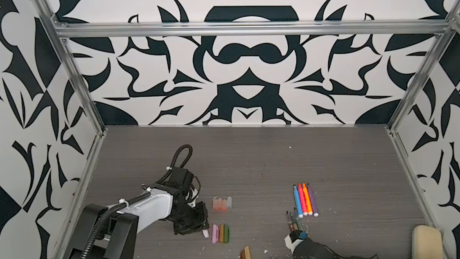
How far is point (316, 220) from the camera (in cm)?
97.7
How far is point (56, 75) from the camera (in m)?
0.991
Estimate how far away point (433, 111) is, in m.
1.041
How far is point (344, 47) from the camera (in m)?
1.026
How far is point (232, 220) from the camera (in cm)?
97.5
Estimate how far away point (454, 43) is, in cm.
95.7
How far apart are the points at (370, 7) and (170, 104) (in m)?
0.746
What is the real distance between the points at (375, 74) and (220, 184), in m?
0.675
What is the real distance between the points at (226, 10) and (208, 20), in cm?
6.3
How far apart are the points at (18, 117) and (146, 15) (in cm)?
45.9
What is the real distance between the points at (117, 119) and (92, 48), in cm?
31.1
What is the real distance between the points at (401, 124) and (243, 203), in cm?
73.4
